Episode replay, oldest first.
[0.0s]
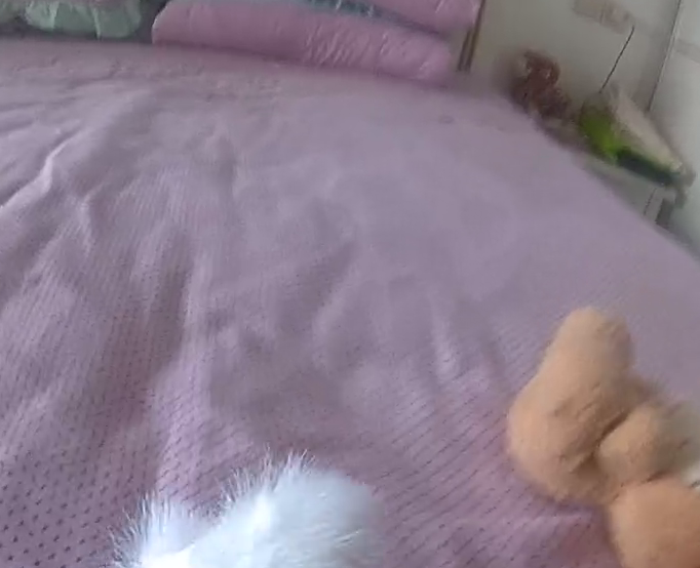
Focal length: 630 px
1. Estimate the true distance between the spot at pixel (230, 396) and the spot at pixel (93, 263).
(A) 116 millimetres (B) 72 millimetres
A
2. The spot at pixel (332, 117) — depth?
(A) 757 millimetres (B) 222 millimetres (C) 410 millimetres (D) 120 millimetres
A
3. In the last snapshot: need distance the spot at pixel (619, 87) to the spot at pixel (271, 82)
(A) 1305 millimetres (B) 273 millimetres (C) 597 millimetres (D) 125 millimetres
A
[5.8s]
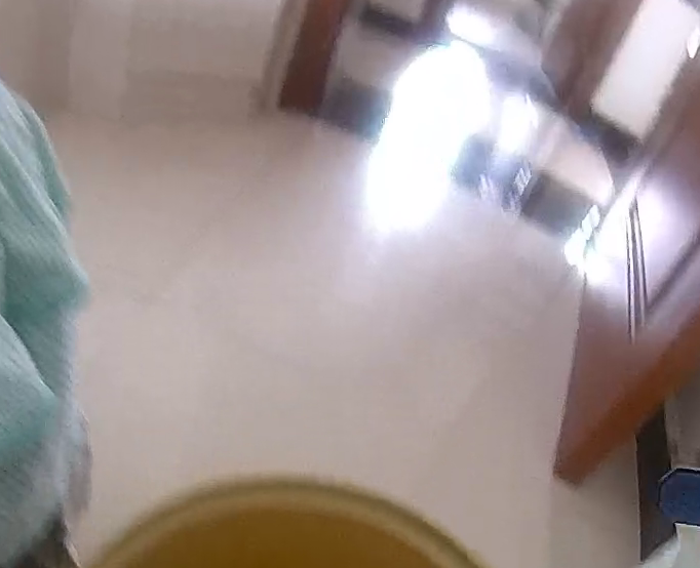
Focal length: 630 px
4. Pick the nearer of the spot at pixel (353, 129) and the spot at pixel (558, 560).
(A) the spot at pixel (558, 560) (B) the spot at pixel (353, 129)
A
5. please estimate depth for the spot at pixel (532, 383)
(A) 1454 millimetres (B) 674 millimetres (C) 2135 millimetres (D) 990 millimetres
D
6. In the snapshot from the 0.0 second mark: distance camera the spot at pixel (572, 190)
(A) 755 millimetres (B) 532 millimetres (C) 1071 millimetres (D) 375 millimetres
A
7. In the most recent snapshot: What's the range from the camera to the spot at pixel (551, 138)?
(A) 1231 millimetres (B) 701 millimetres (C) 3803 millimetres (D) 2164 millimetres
D
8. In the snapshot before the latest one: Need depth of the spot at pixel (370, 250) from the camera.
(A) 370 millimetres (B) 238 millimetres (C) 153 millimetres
A
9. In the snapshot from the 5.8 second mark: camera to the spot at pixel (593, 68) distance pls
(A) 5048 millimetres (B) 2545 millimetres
B
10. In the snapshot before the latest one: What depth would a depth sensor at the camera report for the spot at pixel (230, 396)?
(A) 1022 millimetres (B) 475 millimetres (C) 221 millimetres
C
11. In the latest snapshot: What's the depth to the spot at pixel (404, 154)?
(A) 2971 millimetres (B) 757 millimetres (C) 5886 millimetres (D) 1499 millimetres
D
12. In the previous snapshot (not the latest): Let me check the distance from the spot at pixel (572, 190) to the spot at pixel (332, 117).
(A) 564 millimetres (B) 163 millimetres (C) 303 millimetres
C
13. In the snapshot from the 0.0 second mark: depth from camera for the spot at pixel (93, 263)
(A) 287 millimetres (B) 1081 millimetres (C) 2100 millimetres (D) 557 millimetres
A
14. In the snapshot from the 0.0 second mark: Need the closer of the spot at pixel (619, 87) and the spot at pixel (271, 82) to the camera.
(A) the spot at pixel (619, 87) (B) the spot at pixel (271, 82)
B
